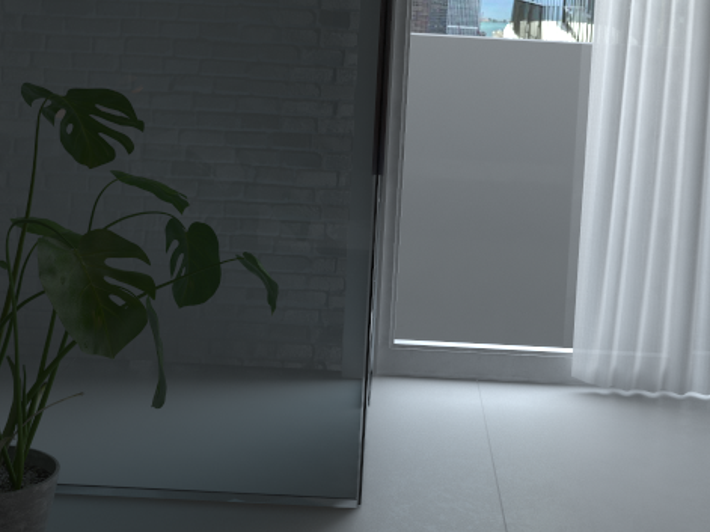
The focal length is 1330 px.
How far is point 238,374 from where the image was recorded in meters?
3.35

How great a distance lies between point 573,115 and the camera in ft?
14.6

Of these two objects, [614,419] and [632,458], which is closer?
[632,458]

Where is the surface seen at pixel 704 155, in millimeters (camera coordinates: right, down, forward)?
(1146, -358, 4305)

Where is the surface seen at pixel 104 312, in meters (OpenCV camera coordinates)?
(-0.42, 0.08, 2.29)

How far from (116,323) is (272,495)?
122 centimetres

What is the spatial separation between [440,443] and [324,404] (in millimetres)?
659

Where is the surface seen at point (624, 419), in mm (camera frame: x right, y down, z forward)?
(844, 477, 4202)

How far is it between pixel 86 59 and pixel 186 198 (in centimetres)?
46

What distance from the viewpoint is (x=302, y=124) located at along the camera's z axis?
10.6 feet

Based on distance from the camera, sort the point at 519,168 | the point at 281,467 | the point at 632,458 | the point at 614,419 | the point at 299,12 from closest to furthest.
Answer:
the point at 299,12, the point at 281,467, the point at 632,458, the point at 614,419, the point at 519,168

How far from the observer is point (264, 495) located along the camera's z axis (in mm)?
3404

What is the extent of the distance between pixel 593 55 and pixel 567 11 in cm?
20

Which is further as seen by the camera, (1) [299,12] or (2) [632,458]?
(2) [632,458]

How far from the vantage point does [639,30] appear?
424 cm

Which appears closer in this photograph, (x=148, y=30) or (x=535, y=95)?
(x=148, y=30)

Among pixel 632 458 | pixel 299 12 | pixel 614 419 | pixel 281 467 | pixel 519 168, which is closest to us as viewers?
pixel 299 12

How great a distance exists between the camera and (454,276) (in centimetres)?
456

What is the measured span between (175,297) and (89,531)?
604mm

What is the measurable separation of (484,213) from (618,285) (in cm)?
51

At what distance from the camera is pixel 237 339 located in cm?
333

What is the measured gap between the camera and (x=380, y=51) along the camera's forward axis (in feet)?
10.7

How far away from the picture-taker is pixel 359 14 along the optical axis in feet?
10.4
